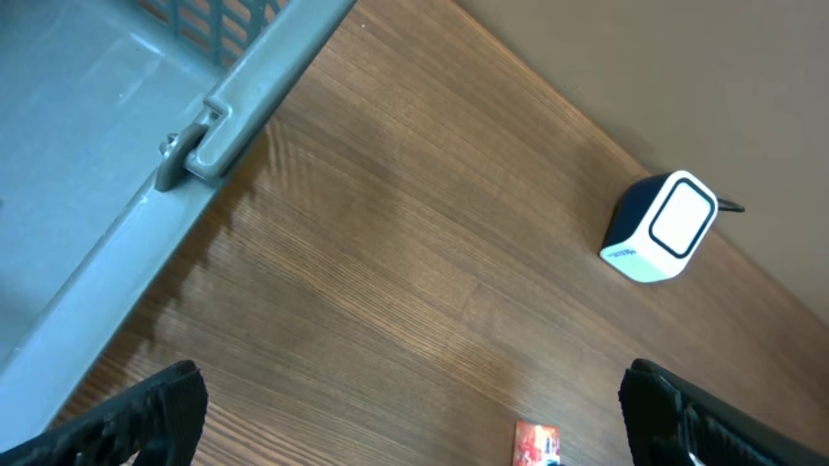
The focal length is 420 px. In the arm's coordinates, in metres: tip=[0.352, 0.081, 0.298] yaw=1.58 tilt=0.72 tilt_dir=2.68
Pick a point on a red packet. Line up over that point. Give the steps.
Red packet: at (536, 435)
Spot straight below the gripper: (285, 325)
Error right in the picture ≈ 0.275 m
Error up in the picture ≈ -0.120 m
Picture right, in the arm's axes = (cos(yaw), sin(yaw)) = (cos(1.58), sin(1.58)) = (-0.009, 1.000)
Picture up, in the arm's axes = (-sin(yaw), cos(yaw)) = (-1.000, -0.009)
Move = error right × picture right + error up × picture up = 0.275 × (-0.009, 1.000) + (-0.120) × (-1.000, -0.009) = (0.118, 0.276) m
Goal = tip + move = (0.352, 0.081) + (0.118, 0.276) = (0.470, 0.357) m
Length of the move = √(0.118² + 0.276²) = 0.300 m
Lined up already (within 0.02 m)? 0.300 ≥ 0.02, so no
